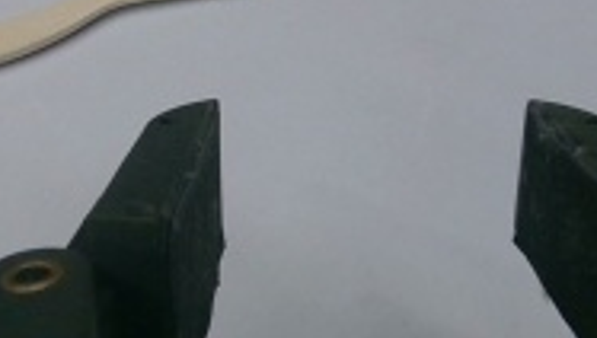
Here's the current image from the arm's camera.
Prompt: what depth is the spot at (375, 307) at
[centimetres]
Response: 17.4 cm

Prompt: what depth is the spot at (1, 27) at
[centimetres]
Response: 23.8 cm

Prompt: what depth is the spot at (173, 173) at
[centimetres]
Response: 8.5 cm

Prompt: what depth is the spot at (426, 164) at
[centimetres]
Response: 20.2 cm

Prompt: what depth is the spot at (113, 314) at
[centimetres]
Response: 7.6 cm

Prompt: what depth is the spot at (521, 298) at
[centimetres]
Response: 17.5 cm

